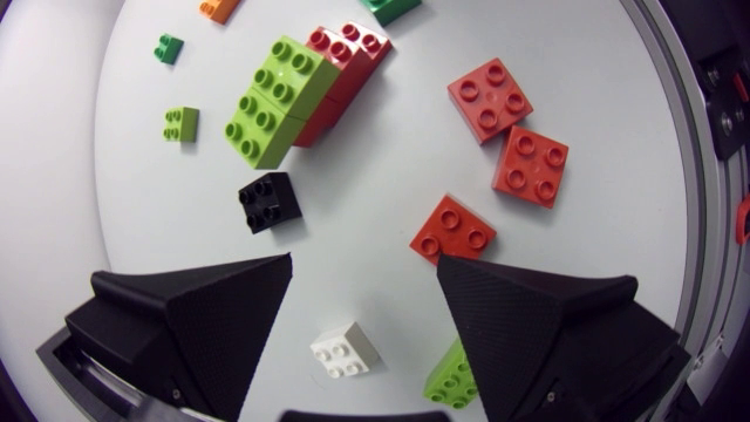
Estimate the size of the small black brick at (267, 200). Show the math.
Physical size ≈ 2.9 cm
Endpoints: (260, 178), (276, 224)
Size in the image = √((276 − 260)² + (224 − 178)²) = 49 px
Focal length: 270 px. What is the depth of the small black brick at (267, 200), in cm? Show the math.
Depth = focal length × physical size ÷ size in the image = 270 × 2.9 ÷ 49 = 16.0 cm
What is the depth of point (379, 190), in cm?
15.0
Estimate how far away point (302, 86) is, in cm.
11.0
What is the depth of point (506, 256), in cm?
12.8
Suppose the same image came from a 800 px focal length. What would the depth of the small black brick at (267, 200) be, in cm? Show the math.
Depth = focal length × physical size ÷ size in the image = 800 × 2.9 ÷ 49 = 47.3 cm
